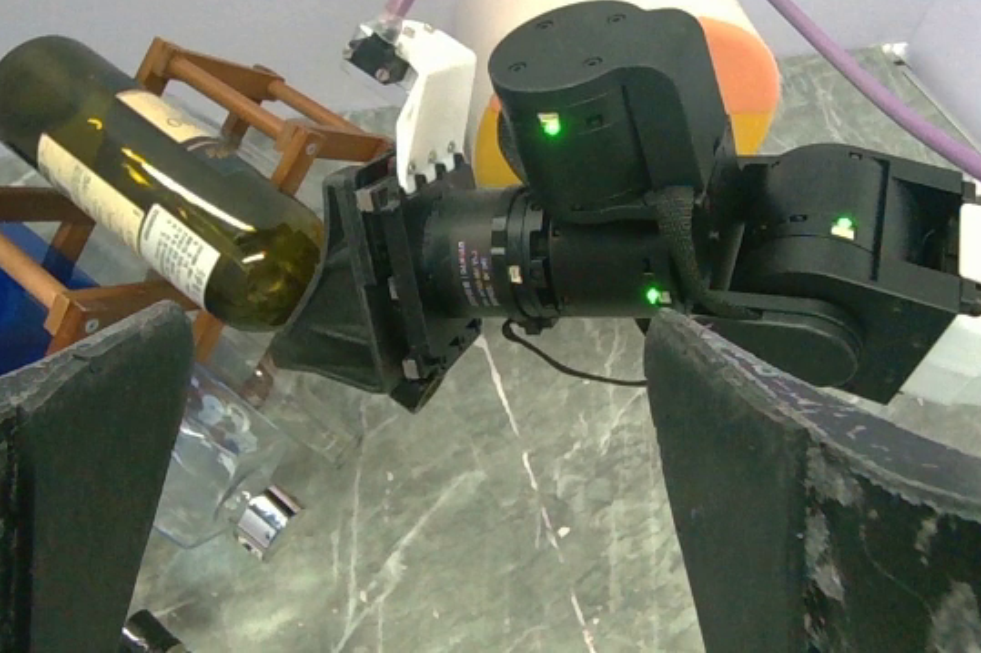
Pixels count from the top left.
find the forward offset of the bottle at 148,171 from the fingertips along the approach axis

18.9 cm.

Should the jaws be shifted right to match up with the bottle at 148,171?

Nope.

